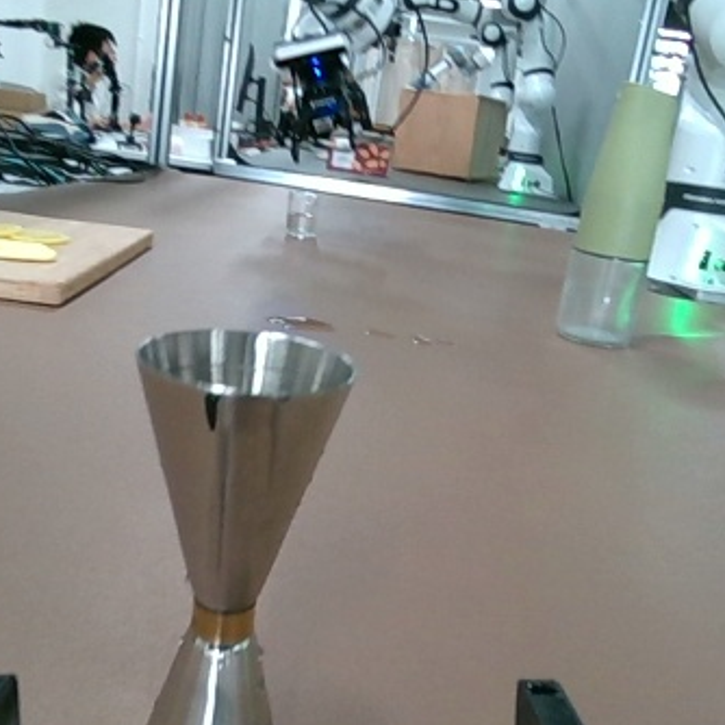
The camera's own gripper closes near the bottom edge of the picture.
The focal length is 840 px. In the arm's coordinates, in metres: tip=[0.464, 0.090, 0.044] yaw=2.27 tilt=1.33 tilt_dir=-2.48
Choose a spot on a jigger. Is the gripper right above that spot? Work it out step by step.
Jigger: pixel (242, 404)
Going straight down, the gripper lands: below the picture
Offset right in the picture ≈ -0.012 m
Offset up in the picture ≈ 0.014 m
Picture right, in the arm's axes = (cos(yaw), sin(yaw)) = (cos(2.27), sin(2.27)) = (-0.644, 0.765)
Picture up, in the arm's axes = (-sin(yaw), cos(yaw)) = (-0.765, -0.644)
Move = offset right * picture right + offset up * picture up = -0.012 * (-0.644, 0.765) + 0.014 * (-0.765, -0.644) = (-0.003, -0.018) m
New position = tip + move = (0.464, 0.090) + (-0.003, -0.018) = (0.461, 0.072) m
Length of the move = sqrt((-0.003)^2 + (-0.018)^2) = 0.018 m
Lined up (within 0.02 m)? 0.018 < 0.02, so yes
